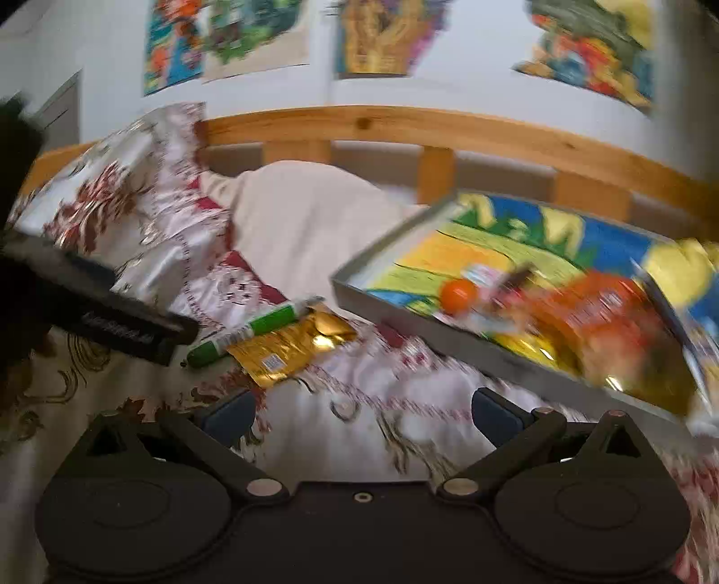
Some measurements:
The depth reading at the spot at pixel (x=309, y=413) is 20.5 cm.
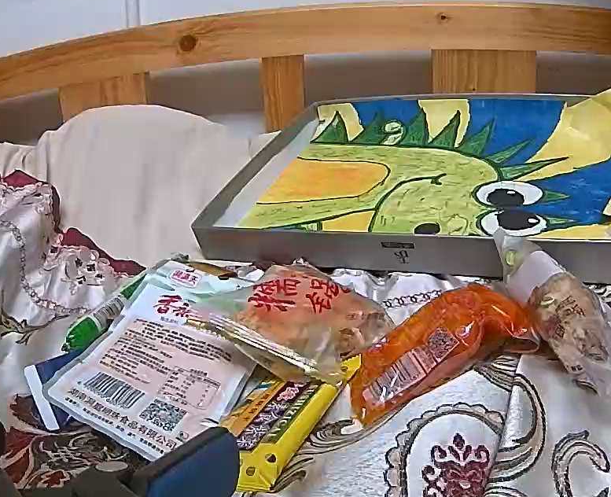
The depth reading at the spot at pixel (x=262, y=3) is 67.8 cm.
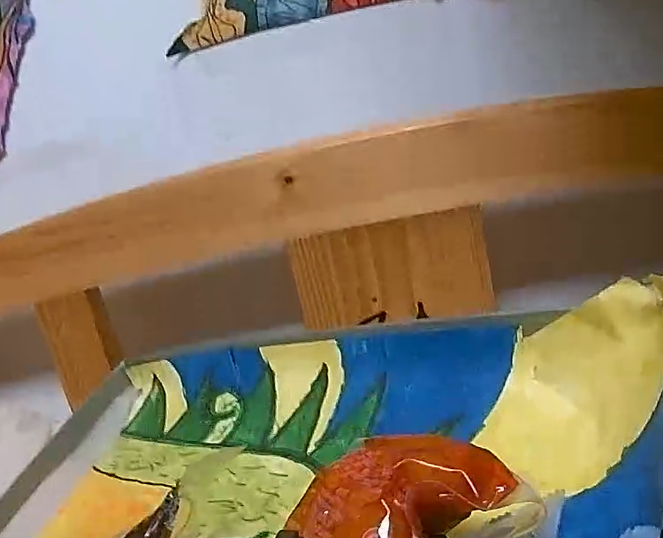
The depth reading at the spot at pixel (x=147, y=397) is 42.8 cm.
